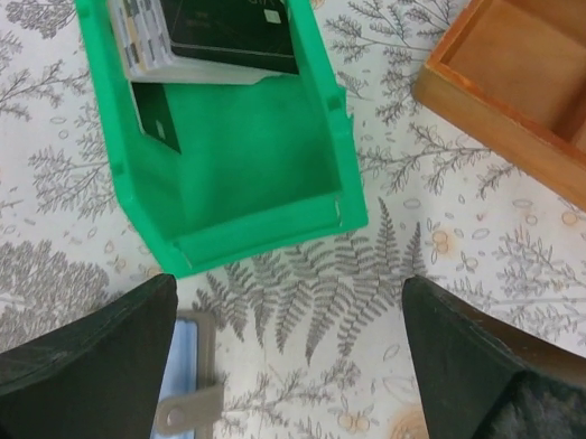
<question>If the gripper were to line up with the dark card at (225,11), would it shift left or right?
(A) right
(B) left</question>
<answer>(B) left</answer>
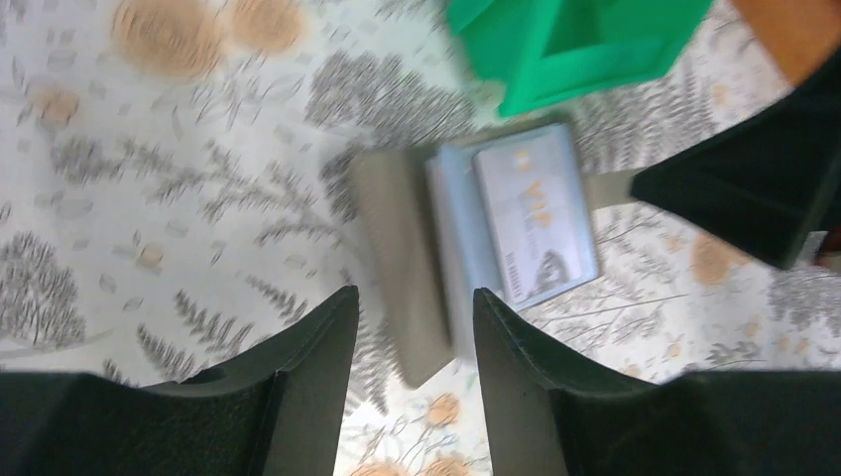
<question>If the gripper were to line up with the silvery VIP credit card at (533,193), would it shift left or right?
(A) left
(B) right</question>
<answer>(B) right</answer>
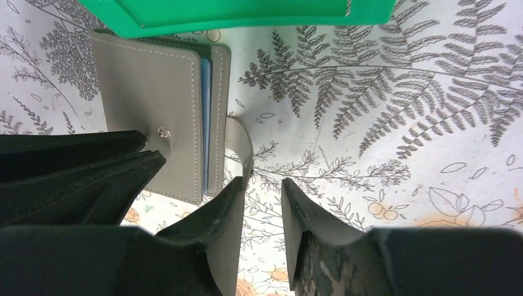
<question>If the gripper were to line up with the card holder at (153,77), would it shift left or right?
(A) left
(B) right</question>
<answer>(A) left</answer>
